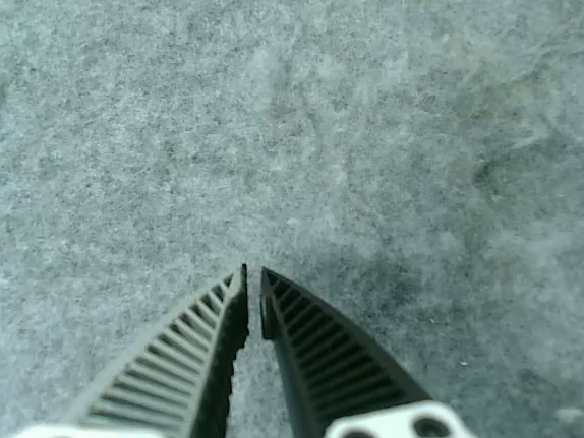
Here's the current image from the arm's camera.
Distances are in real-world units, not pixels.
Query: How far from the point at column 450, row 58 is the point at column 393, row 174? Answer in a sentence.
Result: The vector from the point at column 393, row 174 to the point at column 450, row 58 has a length of 5.0cm.
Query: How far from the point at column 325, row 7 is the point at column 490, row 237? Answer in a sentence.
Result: The vector from the point at column 490, row 237 to the point at column 325, row 7 has a length of 10.8cm.
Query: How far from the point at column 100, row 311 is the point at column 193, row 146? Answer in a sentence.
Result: The vector from the point at column 193, row 146 to the point at column 100, row 311 has a length of 6.8cm.
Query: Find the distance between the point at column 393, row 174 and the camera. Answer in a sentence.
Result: Along the camera's viewing axis, the point at column 393, row 174 is 16.7cm out.
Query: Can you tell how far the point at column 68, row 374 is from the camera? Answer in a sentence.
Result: From where the picture was taken, the point at column 68, row 374 is about 16.0cm away.
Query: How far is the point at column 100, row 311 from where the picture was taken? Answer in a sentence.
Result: Along the camera's viewing axis, the point at column 100, row 311 is 16.3cm out.
